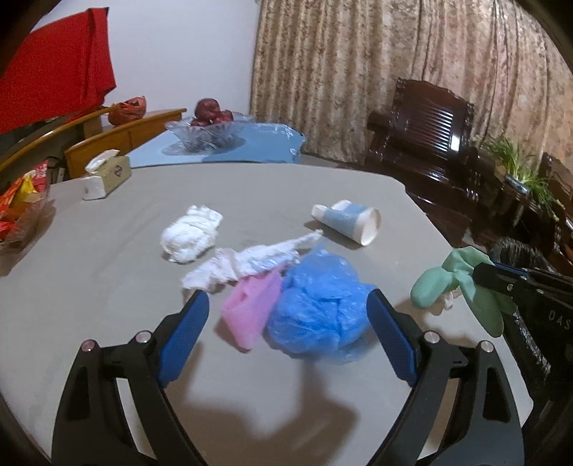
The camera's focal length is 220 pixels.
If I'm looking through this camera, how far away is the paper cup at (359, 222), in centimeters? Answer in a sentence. The range from the camera to the paper cup at (359, 222) is 25.3 centimeters.
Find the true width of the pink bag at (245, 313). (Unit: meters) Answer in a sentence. To grasp the pink bag at (245, 313), the gripper must open about 0.035 meters.
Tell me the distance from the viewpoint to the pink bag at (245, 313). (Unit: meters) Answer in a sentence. The pink bag at (245, 313) lies at roughly 0.152 meters from the camera.
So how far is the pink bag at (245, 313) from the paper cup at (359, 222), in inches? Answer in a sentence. The direct distance between the pink bag at (245, 313) and the paper cup at (359, 222) works out to 6.7 inches.
